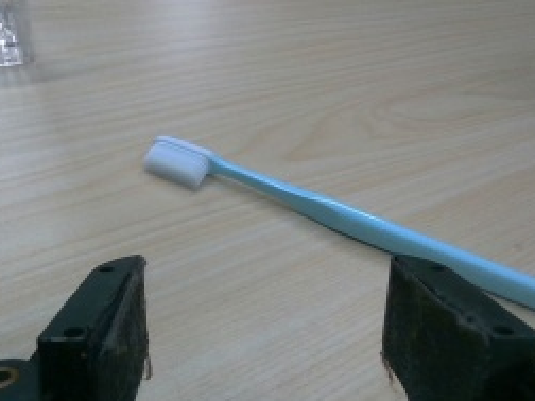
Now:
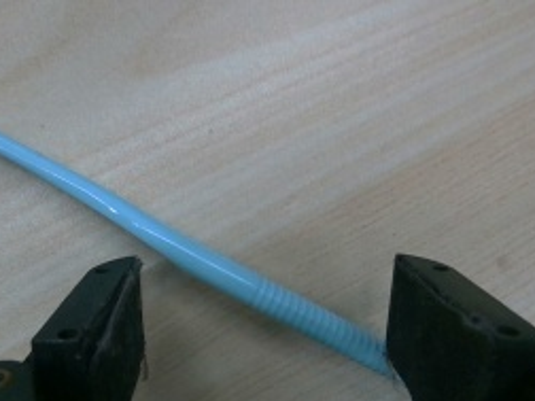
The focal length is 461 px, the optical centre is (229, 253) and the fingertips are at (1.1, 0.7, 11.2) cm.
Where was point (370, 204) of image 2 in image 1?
[425, 217]
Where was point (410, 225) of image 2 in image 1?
[453, 227]
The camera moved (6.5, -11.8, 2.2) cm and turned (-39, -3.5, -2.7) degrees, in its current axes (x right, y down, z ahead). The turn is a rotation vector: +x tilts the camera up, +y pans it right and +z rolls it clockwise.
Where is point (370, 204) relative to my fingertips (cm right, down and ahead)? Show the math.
In image 1: (425, 217)
Lens distortion: small
Without the rotation = (425, 217) rotated by (39, 3.5, 2.7) degrees = (553, -177)
Disparity in y = -177 - 204 = -381 px
Pixels from centre = -177 - 253 = -430 px
Depth = (focal length · move down - pixels from centre · move ahead) / disparity = (461 · (-11.8) - (-430) · 2.2) / (-381) = (-5439.8 - (-946)) / (-381) = -4493.8 / (-381) = 11.8 cm
Right of the camera = (x - centre x) · depth / focal length = (370 - 229) · 11.8 / 461 = 3.6 cm
Down from the camera = (y - centre y) · depth / focal length = (204 - 253) · 11.8 / 461 = -1.3 cm
Offset = (right, down, depth) - fingertips = (3.6, -1.3, 11.8) - (1.1, 0.7, 11.2) = (2.5, -2.0, 0.6) cm
Would closing now pinch that exact spot? maybe
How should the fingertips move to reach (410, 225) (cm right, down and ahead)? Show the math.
In image 1: (453, 227)
Lens distortion: small
Without the rotation = (453, 227) rotated by (39, 3.5, 2.7) degrees = (586, -157)
Disparity in y = -157 - 225 = -382 px
Pixels from centre = -157 - 253 = -410 px
Depth = (focal length · move down - pixels from centre · move ahead) / disparity = (461 · (-11.8) - (-410) · 2.2) / (-382) = (-5439.8 - (-902)) / (-382) = -4537.8 / (-382) = 11.9 cm
Right of the camera = (x - centre x) · depth / focal length = (410 - 229) · 11.9 / 461 = 4.7 cm
Down from the camera = (y - centre y) · depth / focal length = (225 - 253) · 11.9 / 461 = -0.7 cm
Offset = (right, down, depth) - fingertips = (4.7, -0.7, 11.9) - (1.1, 0.7, 11.2) = (3.6, -1.4, 0.7) cm
Would closing now pinch that exact spot? maybe
